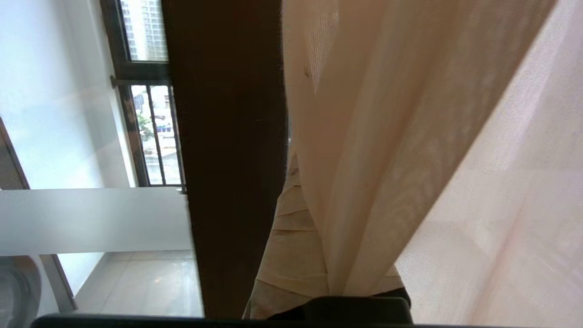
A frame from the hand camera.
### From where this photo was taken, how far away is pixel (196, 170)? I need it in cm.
27.1 centimeters.

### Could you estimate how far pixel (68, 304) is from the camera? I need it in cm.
137.1 centimeters.

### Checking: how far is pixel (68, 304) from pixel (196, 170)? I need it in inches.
62.3 inches.

